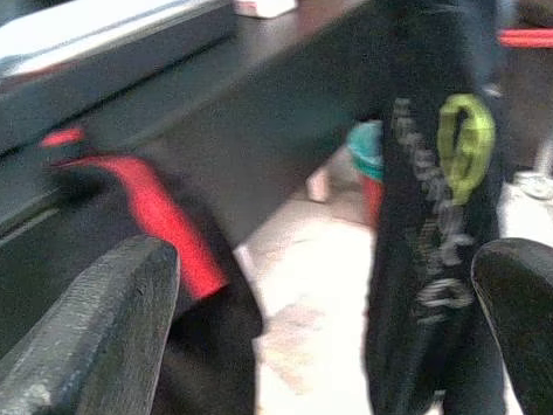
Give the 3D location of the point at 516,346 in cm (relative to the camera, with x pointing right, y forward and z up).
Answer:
(4.4, 8.3, -2.5)

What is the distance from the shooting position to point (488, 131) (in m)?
0.370

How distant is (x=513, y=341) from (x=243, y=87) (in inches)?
30.72

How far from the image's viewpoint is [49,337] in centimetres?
6.3

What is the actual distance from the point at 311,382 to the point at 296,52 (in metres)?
0.641

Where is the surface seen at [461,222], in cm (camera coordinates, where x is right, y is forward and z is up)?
(16.1, 40.5, -1.3)

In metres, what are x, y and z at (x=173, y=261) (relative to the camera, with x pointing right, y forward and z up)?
(-0.021, 0.097, -0.011)

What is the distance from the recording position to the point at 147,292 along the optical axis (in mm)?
80

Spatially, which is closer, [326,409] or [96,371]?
[96,371]

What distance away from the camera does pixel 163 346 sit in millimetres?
93

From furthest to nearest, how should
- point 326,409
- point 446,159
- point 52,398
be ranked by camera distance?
point 326,409
point 446,159
point 52,398

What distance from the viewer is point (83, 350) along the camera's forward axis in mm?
61

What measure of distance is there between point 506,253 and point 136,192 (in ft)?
0.579

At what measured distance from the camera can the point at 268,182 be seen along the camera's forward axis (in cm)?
93.9

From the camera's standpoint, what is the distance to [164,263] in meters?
0.091

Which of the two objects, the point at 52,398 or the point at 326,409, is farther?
the point at 326,409

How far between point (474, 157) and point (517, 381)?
0.333 meters

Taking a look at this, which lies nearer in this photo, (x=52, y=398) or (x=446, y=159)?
(x=52, y=398)

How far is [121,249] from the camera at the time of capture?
0.087 metres

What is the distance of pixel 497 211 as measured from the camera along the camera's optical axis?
0.380 metres

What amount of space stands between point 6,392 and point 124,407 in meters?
0.018

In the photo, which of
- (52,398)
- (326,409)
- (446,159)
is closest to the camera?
(52,398)

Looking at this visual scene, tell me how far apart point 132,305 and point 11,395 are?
21 mm
